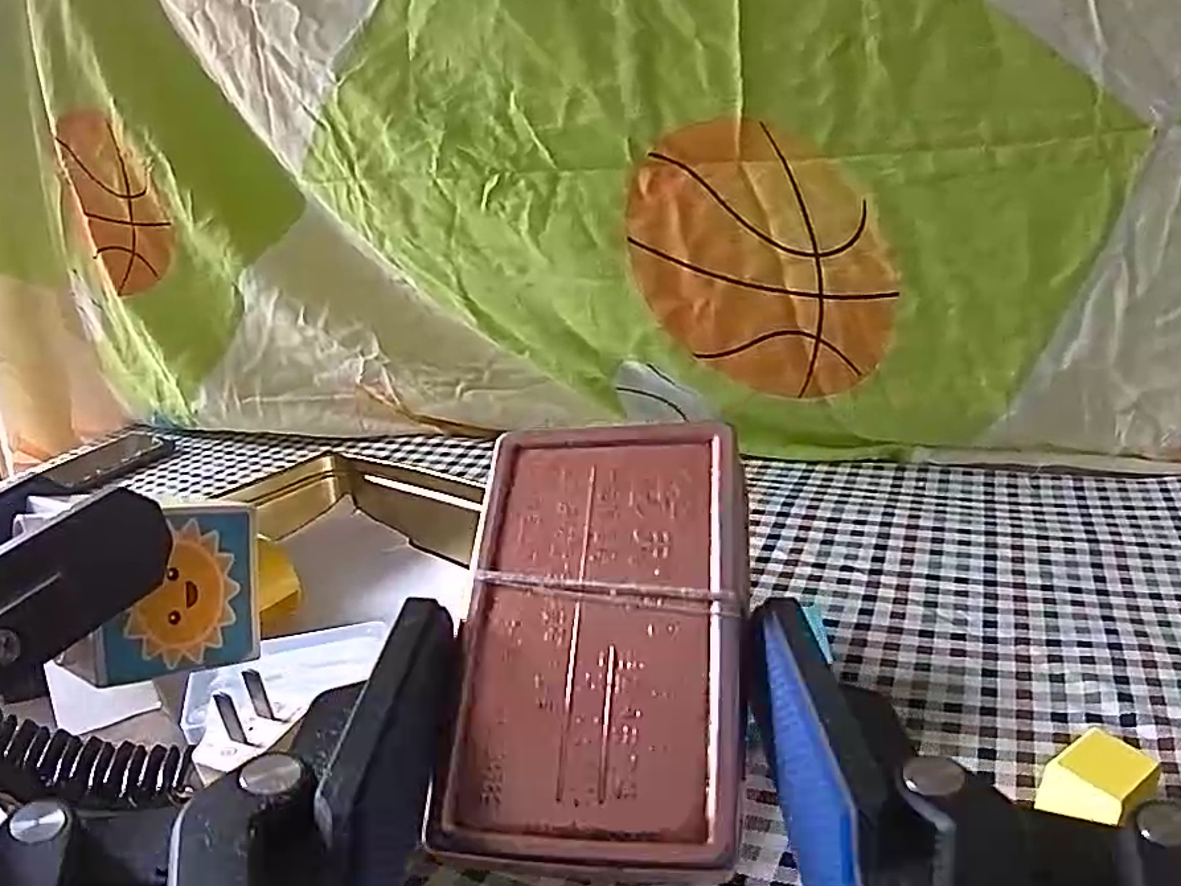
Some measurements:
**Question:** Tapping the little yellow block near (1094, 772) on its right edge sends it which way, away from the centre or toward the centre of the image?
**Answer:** Toward the centre.

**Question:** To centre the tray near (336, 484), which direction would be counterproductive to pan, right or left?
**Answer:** Right.

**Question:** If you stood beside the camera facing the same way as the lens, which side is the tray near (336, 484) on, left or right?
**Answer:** Left.

